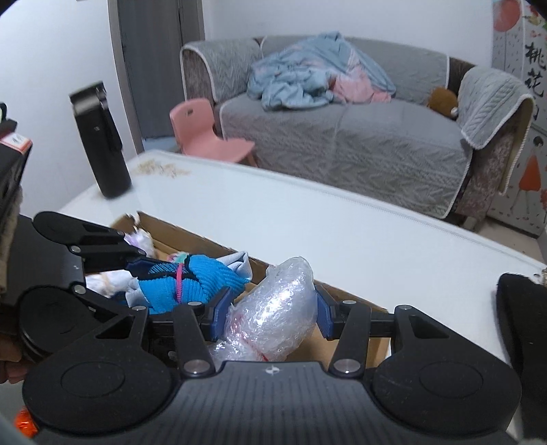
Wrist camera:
Which object, point (x=185, y=91) or point (x=423, y=266), has more distance to the camera?

point (x=185, y=91)

What is the true 3D distance from point (x=423, y=266) to point (x=201, y=356), in millimetres? Digits only.

269

Estimate the camera's range to point (x=251, y=232). (Unit: millimetres) Digits only.

309

Work out how far point (x=417, y=61) is from the camera's viewpoint. (Unit: millimetres) Digits only.

939

Give me the depth of point (x=201, y=356). (Unit: millimetres) Digits only.

61

Straight-line distance, point (x=220, y=268) to point (x=445, y=296), in millimetres? Digits only.

229

How far does point (x=445, y=296) lie from the point of view of this shot, in millimetres? Digits only.

220

